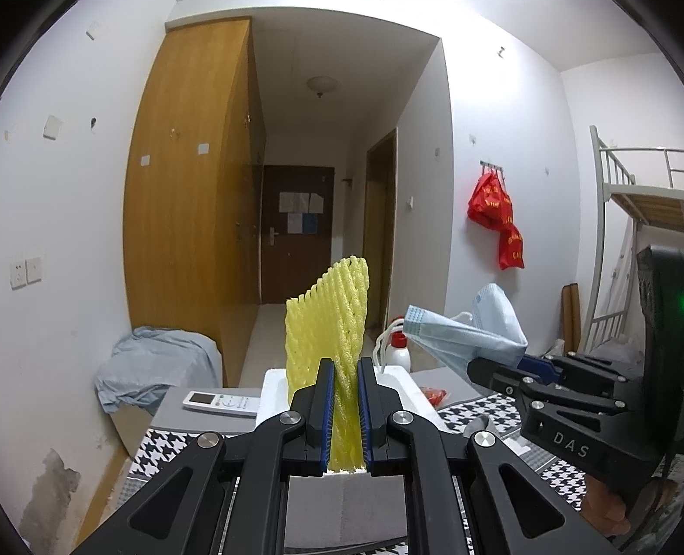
From the camera, how far is point (412, 72)? (in m) Reply in plain English.
=> Point (412, 72) sits about 1.68 m away.
distance from camera to point (436, 381)? (in m) Reply in plain English.
=> Roughly 0.58 m from the viewpoint.
please estimate depth for point (543, 278)
(in m) Reply in plain English.
=> That's 1.66 m.
Is point (321, 147) further back in the scene than point (506, 148)? True or false?
=> True.
What's nearer the camera in this picture, point (156, 437) or point (207, 396)? Reply in plain English.
=> Going with point (156, 437).
What distance separates point (436, 381) from point (156, 437)? (in m) Reply in plain English.
=> It comes to 0.61 m.
